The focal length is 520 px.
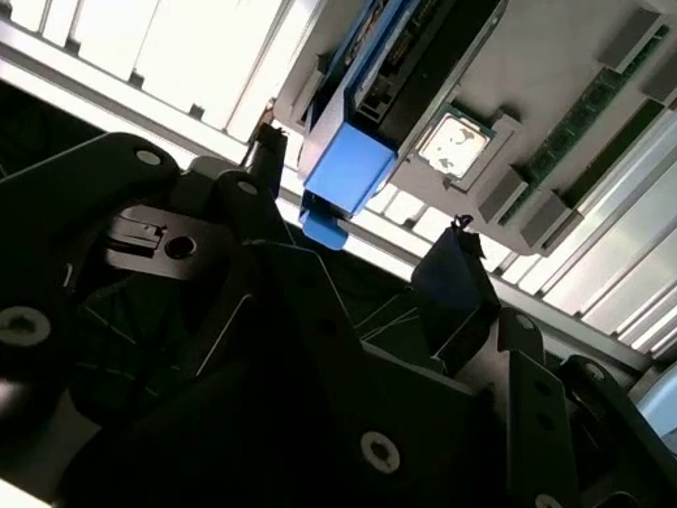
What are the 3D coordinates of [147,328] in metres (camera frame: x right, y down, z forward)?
(-0.524, 0.206, 1.402)

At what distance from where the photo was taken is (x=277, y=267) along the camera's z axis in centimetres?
8.7

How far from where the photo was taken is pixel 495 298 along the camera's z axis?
0.126m

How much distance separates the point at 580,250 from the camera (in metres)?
0.373

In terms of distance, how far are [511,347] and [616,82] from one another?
0.783ft

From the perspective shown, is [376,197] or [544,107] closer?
[544,107]

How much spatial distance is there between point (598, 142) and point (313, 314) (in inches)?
11.96

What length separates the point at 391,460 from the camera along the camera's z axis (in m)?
0.065

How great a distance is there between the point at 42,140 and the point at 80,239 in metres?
1.279

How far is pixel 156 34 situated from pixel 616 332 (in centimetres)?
39.9

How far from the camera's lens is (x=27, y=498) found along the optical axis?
56 millimetres

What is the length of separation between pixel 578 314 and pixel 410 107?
310 mm

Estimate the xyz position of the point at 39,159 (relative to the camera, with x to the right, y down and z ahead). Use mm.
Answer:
(-701, -221, 1175)

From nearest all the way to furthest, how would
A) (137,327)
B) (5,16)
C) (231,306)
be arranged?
(231,306) < (5,16) < (137,327)

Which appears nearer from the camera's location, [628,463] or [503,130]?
[628,463]

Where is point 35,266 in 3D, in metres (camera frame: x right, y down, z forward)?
(-0.040, 0.002, 0.067)

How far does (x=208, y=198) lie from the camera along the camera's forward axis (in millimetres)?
108

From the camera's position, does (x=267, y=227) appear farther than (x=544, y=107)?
No

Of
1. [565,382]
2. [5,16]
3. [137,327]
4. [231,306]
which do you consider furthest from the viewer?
[137,327]

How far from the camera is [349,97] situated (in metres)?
0.173

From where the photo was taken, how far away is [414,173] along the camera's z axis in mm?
329

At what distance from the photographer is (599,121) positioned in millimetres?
314

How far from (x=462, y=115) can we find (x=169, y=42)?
176 millimetres
